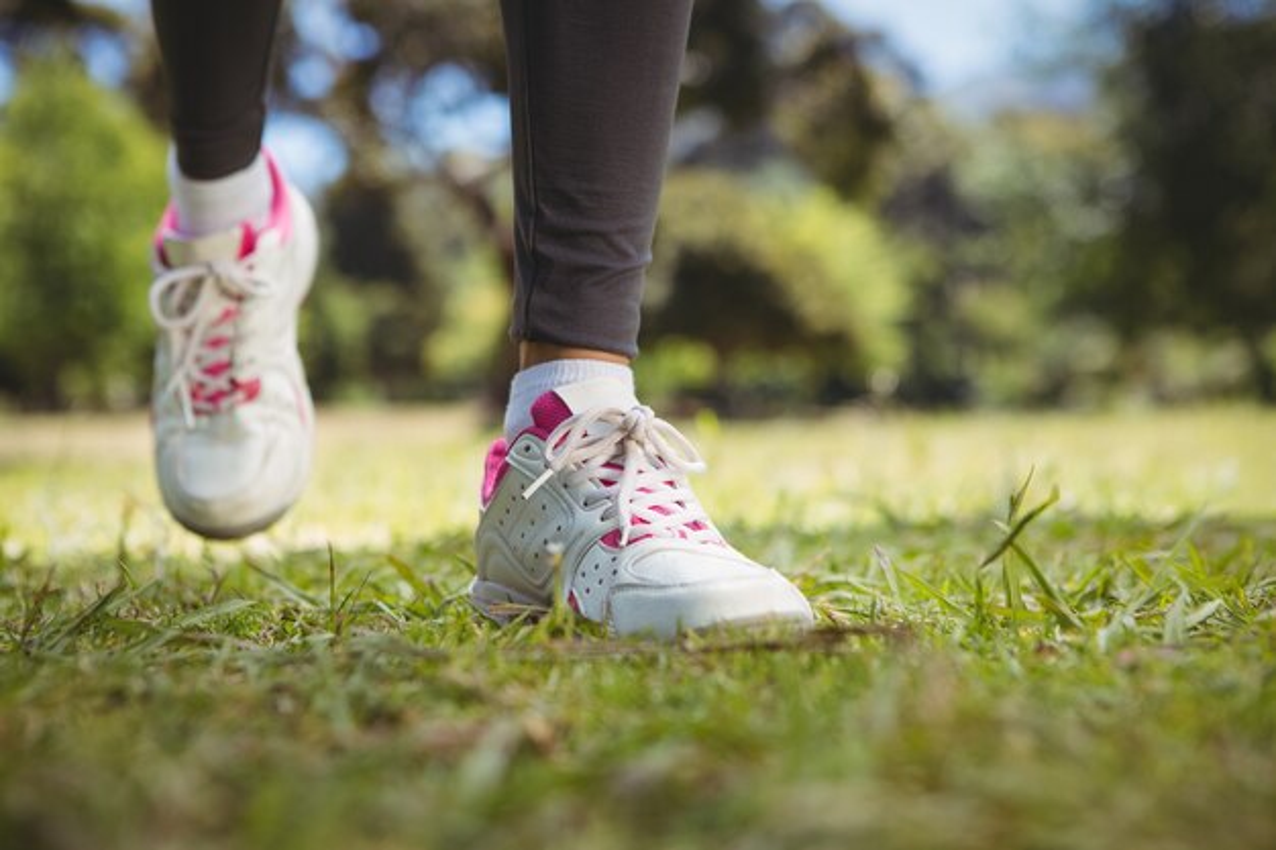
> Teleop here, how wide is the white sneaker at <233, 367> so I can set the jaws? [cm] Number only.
10.2
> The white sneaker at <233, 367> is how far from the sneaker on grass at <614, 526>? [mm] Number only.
373
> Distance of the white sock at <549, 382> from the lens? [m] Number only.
0.973
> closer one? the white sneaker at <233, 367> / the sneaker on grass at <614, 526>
sneaker on grass
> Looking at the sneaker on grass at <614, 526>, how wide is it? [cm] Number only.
11.4
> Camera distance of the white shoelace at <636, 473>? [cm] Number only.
94.7
